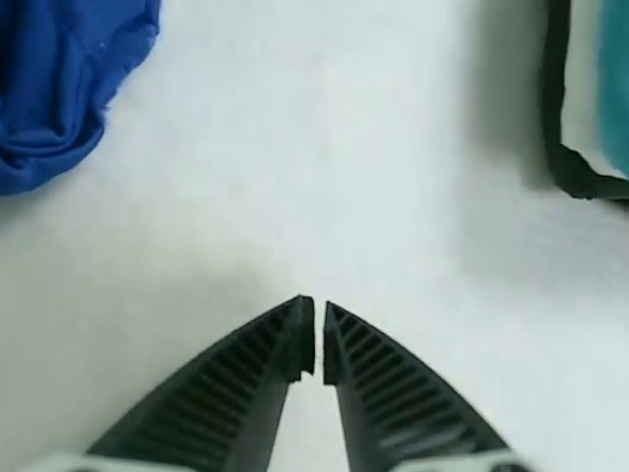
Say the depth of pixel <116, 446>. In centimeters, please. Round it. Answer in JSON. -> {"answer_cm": 8}
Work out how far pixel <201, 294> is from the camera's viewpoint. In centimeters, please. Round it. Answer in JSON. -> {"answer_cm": 15}
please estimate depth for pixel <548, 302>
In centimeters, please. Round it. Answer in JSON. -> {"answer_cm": 16}
